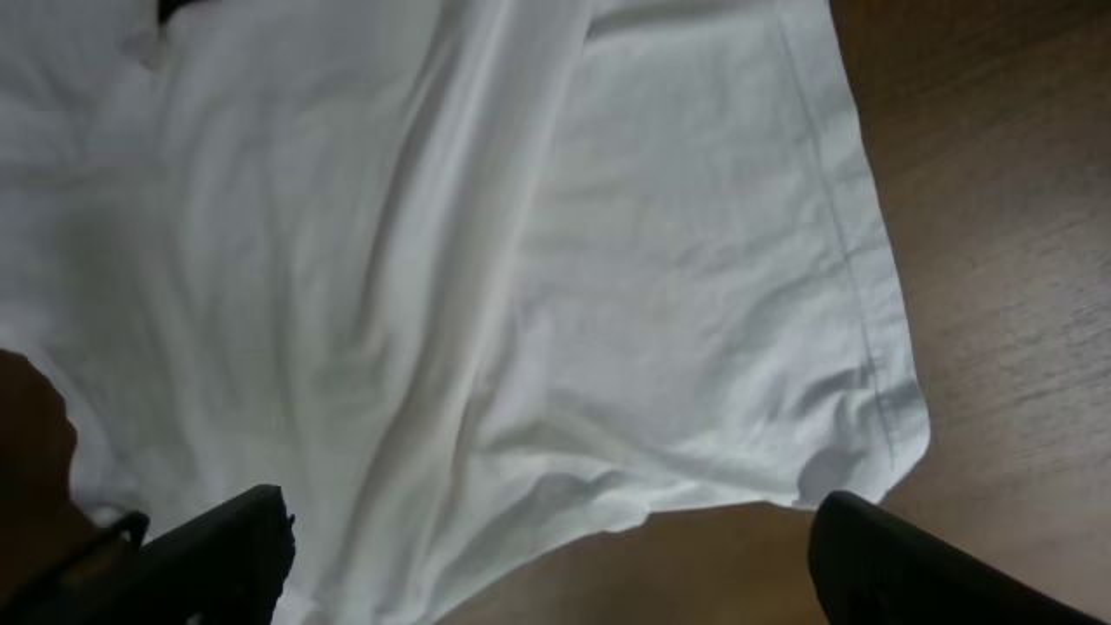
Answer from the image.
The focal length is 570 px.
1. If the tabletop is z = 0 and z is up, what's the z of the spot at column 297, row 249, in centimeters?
Approx. 0.0cm.
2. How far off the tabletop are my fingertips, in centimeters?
Approx. 21.8cm.
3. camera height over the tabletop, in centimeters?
Approx. 29.3cm.
